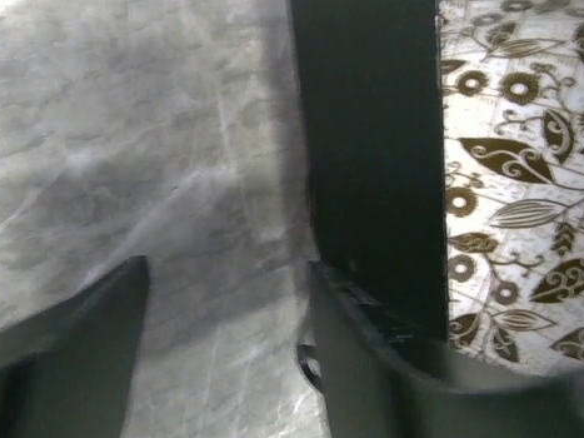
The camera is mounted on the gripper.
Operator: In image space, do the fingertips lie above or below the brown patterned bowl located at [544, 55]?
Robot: Below
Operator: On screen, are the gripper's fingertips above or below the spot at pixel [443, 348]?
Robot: Above
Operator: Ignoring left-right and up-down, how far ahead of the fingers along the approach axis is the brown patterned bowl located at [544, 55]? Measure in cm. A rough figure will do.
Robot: 3 cm
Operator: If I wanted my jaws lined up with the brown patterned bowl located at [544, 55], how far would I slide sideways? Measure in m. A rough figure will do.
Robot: Right 0.08 m
